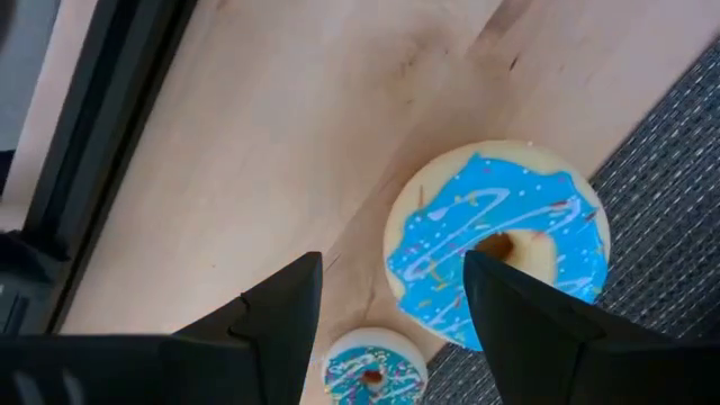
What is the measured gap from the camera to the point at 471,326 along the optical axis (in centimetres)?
13.5

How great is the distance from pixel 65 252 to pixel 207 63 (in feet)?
0.32

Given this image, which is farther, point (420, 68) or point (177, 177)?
point (177, 177)

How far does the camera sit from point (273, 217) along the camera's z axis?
0.16 metres

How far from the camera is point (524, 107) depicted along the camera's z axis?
13.6cm

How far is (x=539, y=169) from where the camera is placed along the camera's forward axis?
0.388 ft

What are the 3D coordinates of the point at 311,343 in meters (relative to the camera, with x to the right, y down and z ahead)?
(-0.013, 0.036, 0.094)

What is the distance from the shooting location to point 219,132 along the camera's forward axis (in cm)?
14.7

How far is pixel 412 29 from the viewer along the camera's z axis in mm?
130

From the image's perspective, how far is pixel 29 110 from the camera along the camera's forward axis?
14.3 centimetres

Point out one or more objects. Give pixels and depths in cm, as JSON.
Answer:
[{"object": "small cyan donut", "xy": [374, 369], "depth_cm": 15.9}]

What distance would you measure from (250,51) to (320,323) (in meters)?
0.12

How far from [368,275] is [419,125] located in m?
0.07

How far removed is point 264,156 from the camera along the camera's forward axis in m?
0.15

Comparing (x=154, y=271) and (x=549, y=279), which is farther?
(x=154, y=271)

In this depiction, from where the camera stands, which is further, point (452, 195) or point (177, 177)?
point (177, 177)

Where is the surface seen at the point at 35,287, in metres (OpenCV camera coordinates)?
(-0.133, 0.033, 0.146)

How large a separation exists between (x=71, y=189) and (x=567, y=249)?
0.616ft
